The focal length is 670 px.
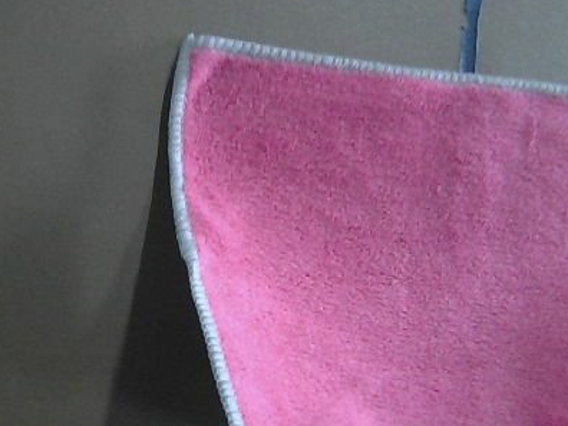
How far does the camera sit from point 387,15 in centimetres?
31.9

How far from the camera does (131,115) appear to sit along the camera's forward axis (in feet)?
0.92

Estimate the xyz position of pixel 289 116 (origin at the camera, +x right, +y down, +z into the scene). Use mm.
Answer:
(2, -42, 295)

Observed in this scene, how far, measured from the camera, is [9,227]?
262mm

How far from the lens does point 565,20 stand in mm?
346

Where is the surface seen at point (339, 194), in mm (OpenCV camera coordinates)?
(24, -8, 290)

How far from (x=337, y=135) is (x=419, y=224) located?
53 millimetres

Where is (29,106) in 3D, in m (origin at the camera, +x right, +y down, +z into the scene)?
(-0.104, -0.044, 0.271)

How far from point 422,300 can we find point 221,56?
136 millimetres

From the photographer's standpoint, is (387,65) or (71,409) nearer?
(71,409)

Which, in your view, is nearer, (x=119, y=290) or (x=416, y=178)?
(x=119, y=290)

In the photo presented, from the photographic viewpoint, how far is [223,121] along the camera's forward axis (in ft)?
0.95

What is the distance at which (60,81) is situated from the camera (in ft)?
0.91

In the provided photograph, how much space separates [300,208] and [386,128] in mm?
56

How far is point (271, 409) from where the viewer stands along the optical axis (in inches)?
9.49

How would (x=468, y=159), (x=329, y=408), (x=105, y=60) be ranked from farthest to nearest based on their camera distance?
(x=468, y=159), (x=105, y=60), (x=329, y=408)

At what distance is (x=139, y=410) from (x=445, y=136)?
180 millimetres

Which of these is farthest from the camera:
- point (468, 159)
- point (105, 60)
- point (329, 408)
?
point (468, 159)

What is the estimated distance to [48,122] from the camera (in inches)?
10.71

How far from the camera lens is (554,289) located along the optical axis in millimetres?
306

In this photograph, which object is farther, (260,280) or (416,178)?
(416,178)

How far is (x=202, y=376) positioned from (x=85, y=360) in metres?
0.05

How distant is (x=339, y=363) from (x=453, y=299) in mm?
61
